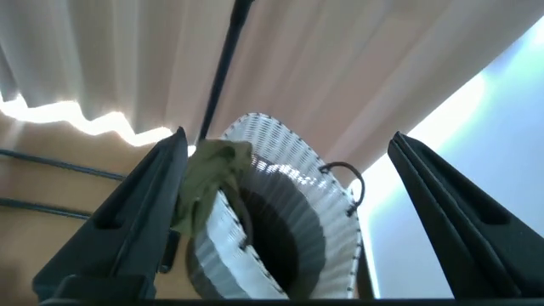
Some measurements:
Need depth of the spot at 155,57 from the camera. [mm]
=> I'd say 858 millimetres.
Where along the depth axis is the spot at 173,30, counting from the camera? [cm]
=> 79.4 centimetres.
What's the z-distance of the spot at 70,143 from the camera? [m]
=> Its depth is about 0.887 metres.
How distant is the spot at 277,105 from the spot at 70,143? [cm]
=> Best guess: 70.0 centimetres.
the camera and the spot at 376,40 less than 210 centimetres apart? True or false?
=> true
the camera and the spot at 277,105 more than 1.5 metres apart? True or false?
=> false
